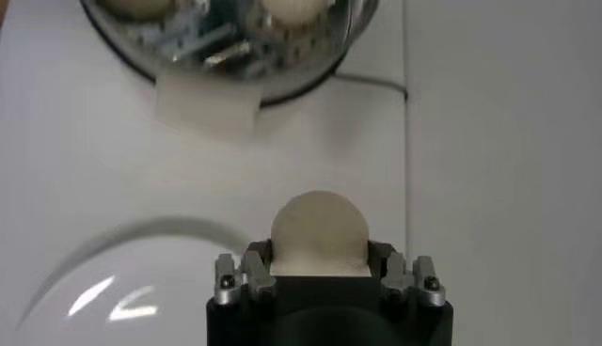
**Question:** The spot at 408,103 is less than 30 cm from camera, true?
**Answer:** Nope.

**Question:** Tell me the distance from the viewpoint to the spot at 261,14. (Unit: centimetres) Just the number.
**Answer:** 33.9

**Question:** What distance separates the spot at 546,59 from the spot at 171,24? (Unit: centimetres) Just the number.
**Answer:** 76.1

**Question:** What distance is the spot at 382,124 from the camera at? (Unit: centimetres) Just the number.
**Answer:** 53.0

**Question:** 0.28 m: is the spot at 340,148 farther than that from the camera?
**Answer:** Yep.

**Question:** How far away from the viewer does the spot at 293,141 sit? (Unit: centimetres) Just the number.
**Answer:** 48.0

